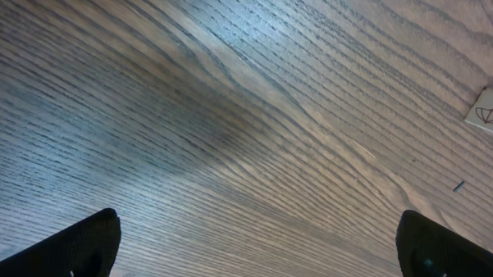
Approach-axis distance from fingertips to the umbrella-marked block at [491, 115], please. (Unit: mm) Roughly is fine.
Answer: About 114 millimetres.
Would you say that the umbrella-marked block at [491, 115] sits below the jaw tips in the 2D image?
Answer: No.
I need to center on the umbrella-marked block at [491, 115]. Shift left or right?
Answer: Right.
